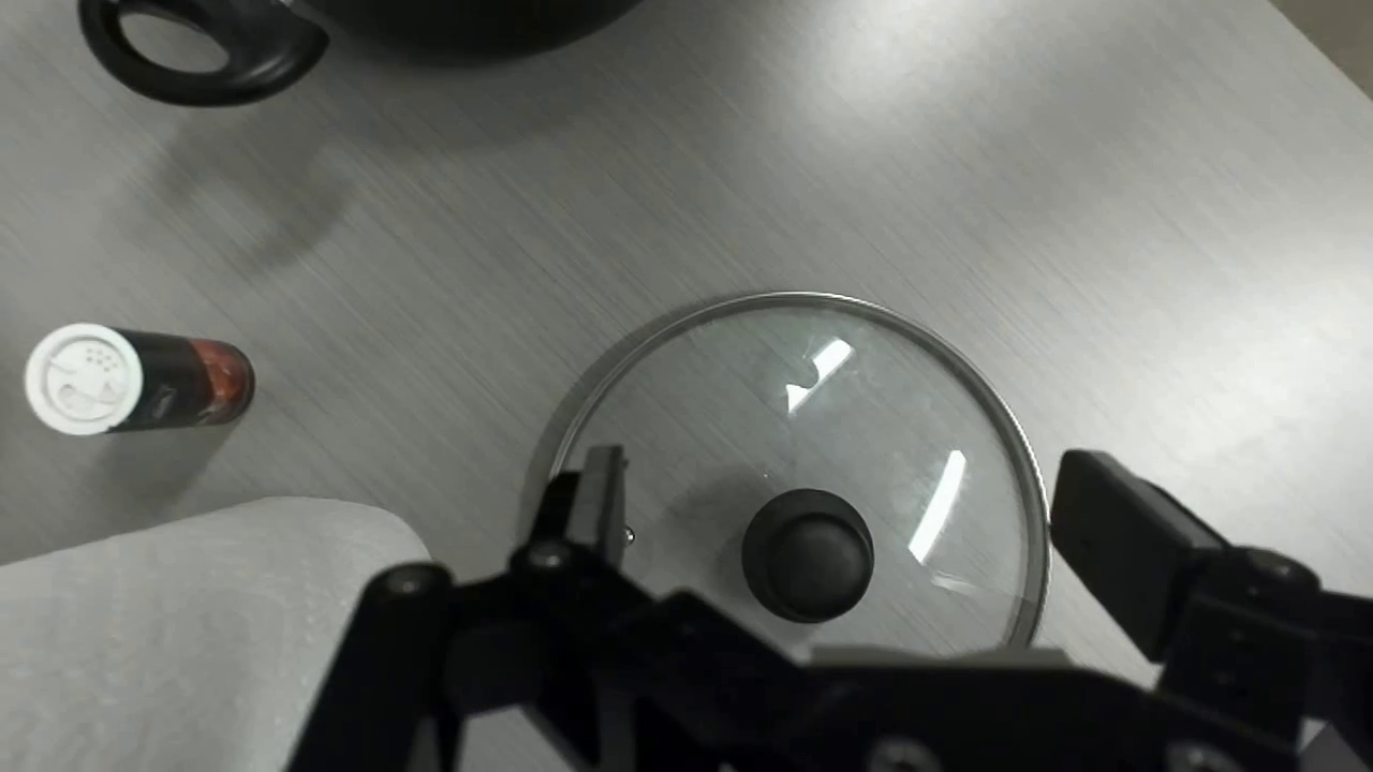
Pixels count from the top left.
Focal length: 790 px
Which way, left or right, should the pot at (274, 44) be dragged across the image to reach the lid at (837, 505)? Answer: right
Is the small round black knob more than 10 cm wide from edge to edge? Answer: nope
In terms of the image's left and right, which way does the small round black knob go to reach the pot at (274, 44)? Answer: left
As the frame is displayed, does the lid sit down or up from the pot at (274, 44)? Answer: down
